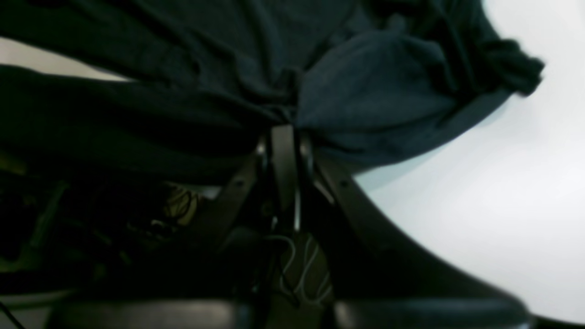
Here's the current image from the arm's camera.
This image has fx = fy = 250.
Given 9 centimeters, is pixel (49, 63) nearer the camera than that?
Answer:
nope
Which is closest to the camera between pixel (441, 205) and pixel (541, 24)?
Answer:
pixel (441, 205)
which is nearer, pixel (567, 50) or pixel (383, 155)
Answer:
pixel (383, 155)
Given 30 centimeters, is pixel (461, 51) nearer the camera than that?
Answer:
yep
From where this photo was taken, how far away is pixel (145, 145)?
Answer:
around 16.8 centimeters
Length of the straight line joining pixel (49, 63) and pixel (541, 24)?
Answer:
around 42.0 centimeters
